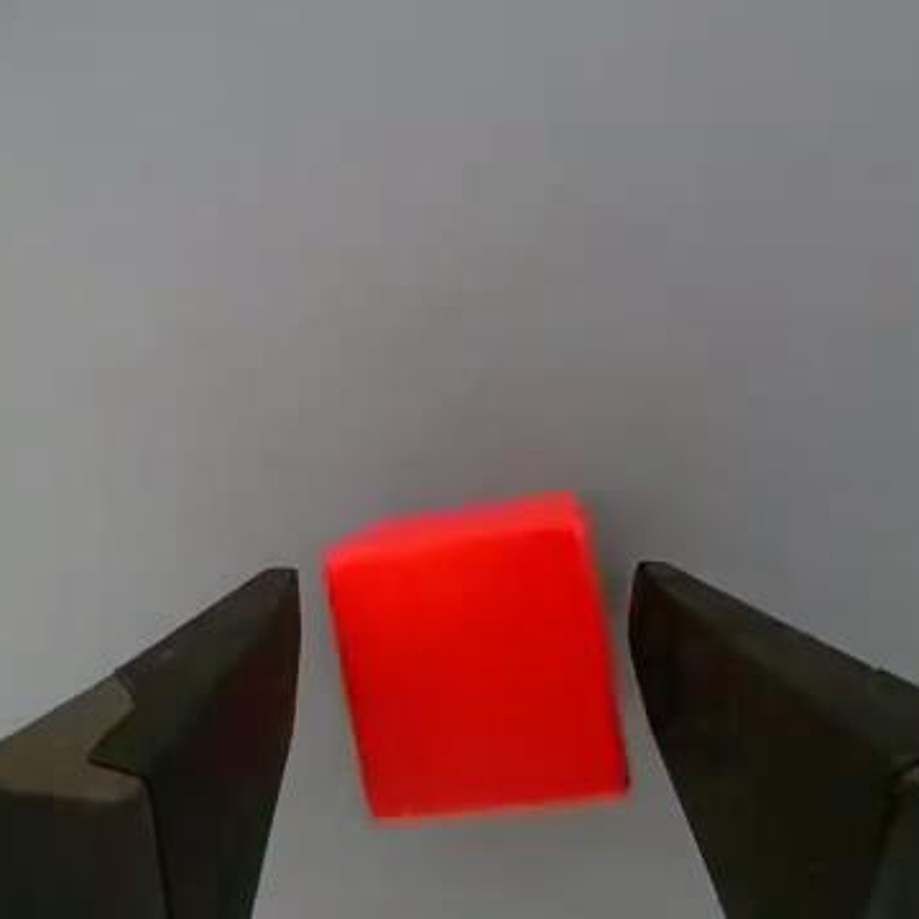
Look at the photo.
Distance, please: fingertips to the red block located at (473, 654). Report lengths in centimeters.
2.1

